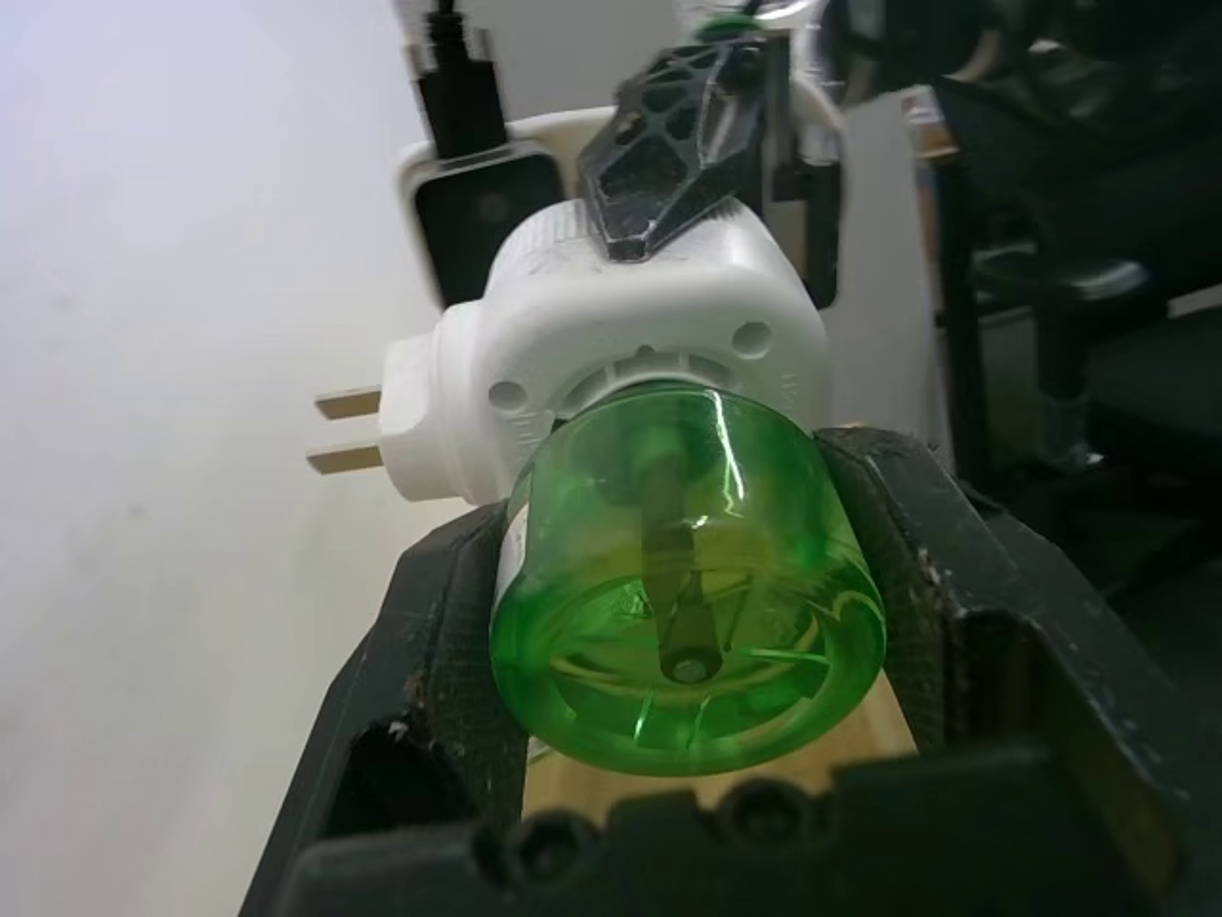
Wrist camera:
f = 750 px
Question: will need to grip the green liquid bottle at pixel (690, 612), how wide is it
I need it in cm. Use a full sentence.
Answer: To fit around the green liquid bottle at pixel (690, 612), the fingers should spread 4.2 centimetres.

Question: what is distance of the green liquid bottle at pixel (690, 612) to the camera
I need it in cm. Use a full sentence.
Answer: Seen from the camera, the green liquid bottle at pixel (690, 612) lies at a depth of 8.3 centimetres.

